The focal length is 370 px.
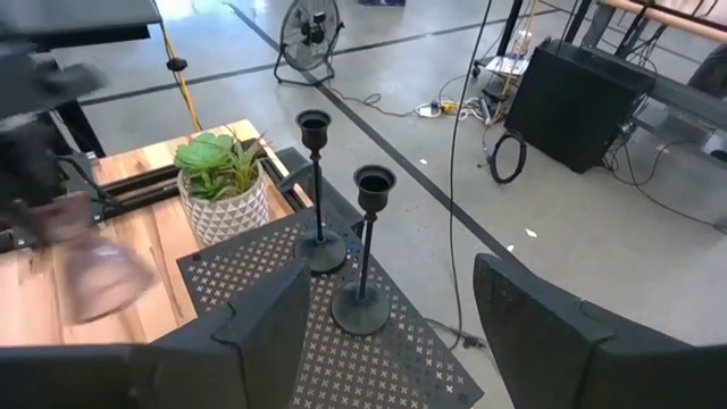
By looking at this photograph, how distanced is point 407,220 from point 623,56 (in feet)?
6.379

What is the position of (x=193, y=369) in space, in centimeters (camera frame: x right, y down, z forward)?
(-2.0, 1.9, 4.3)

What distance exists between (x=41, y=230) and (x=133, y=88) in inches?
106.13

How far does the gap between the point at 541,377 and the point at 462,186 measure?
2.153 meters

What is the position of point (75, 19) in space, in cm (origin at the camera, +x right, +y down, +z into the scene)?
(-71.7, -47.0, 91.8)

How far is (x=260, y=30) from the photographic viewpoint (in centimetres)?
331.1

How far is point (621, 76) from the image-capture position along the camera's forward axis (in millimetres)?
2016

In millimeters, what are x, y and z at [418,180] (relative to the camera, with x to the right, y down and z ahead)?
(336, -155, 2145)

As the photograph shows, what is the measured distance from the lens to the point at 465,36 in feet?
11.946

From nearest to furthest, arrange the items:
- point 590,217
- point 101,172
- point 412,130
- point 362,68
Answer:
1. point 101,172
2. point 590,217
3. point 412,130
4. point 362,68

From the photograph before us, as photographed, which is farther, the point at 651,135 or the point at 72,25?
the point at 651,135

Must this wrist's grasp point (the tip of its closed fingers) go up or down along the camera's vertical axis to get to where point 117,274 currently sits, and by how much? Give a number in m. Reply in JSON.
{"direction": "down", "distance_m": 0.034}

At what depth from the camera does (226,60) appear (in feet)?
9.353

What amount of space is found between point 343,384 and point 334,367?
0.065 feet

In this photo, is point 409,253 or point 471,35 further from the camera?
point 471,35

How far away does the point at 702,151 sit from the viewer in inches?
95.55

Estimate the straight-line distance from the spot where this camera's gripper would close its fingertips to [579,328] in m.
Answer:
0.053

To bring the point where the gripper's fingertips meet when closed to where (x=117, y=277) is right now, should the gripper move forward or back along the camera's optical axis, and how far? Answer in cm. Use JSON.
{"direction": "forward", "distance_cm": 17.6}

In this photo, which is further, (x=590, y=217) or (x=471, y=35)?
(x=471, y=35)

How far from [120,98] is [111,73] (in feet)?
1.165

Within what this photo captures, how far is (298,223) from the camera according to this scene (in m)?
0.517

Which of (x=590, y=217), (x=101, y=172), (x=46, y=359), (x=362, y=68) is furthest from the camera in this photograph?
(x=362, y=68)

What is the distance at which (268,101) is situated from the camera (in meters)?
2.515

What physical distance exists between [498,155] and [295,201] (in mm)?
1944

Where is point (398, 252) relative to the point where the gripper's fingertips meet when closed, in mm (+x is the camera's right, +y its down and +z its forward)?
(170, 203, 1667)

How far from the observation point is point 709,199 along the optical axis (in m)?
2.253

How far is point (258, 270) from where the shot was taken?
18.02 inches
